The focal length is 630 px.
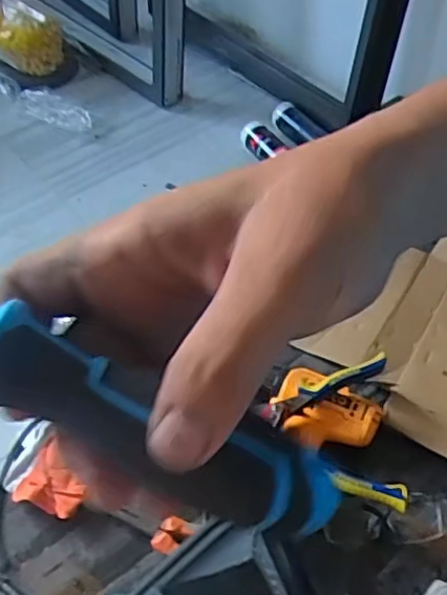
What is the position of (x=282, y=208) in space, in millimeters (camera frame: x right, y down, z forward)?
(16, -23, 165)

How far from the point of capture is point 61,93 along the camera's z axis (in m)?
1.150

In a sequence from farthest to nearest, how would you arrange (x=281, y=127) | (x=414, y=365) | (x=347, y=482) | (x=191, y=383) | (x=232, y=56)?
(x=232, y=56) → (x=281, y=127) → (x=414, y=365) → (x=347, y=482) → (x=191, y=383)

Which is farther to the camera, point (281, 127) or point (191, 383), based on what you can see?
point (281, 127)

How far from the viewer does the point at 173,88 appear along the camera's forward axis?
1.145 meters

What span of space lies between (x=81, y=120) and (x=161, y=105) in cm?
14.3

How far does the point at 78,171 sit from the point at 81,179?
2.1cm

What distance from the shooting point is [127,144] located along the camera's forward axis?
1093 millimetres

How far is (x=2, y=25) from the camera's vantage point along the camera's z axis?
3.712 feet

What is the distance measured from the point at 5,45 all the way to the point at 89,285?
43.13 inches

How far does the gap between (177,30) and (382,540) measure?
2.904 ft

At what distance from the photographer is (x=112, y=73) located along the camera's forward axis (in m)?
1.210

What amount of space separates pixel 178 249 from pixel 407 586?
1.900 feet

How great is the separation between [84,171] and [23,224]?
14.2 centimetres

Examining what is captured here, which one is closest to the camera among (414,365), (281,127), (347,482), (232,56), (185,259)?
(185,259)

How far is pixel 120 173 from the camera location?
1.052m

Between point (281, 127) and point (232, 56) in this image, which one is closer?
point (281, 127)

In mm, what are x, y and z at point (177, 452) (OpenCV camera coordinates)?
(-11, 39, 161)

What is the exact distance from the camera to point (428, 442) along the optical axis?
70.1cm

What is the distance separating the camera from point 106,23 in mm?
1304

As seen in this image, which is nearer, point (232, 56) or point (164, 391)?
point (164, 391)

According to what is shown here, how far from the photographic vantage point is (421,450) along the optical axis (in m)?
0.693

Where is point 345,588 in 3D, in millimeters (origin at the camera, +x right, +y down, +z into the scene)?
(123, 293, 624)
